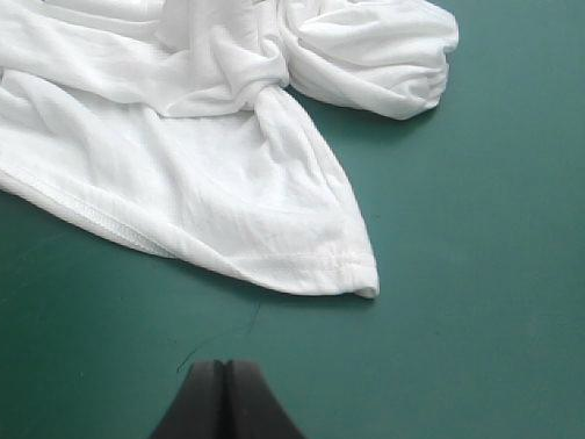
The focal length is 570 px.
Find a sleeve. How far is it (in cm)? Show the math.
Position in the image: (372, 55)
Endpoints: (288, 59), (445, 59)
Apparent span = 445 - 288 = 157 px
Actual span ≈ 8.4 cm
Distance = focal length · actual span / apparent span = 570 · 8.4 / 157 = 30.5 cm
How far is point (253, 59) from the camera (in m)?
0.307
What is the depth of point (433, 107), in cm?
31.6
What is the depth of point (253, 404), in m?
0.097
